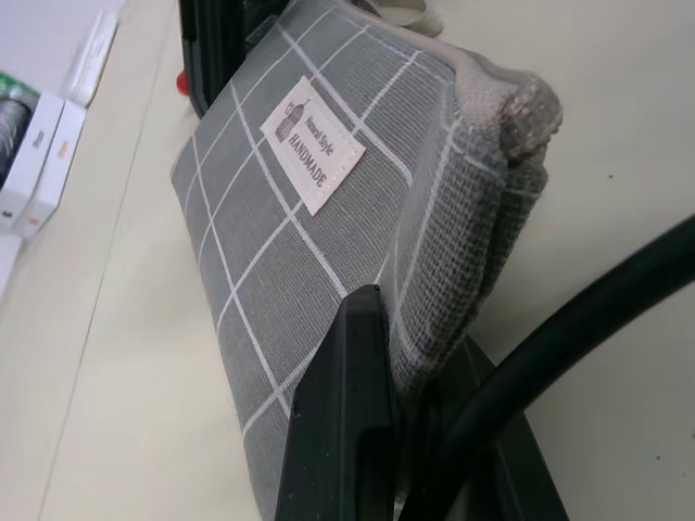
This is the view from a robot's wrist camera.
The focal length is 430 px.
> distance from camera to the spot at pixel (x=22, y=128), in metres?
0.542 metres.
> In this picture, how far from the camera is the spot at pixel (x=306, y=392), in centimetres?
6.4 centimetres.
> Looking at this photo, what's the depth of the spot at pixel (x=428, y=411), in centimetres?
6.2 centimetres.
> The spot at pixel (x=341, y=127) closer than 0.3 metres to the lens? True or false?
True.
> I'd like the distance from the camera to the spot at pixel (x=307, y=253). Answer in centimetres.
12.1 centimetres.
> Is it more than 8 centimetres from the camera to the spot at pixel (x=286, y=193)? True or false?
True.
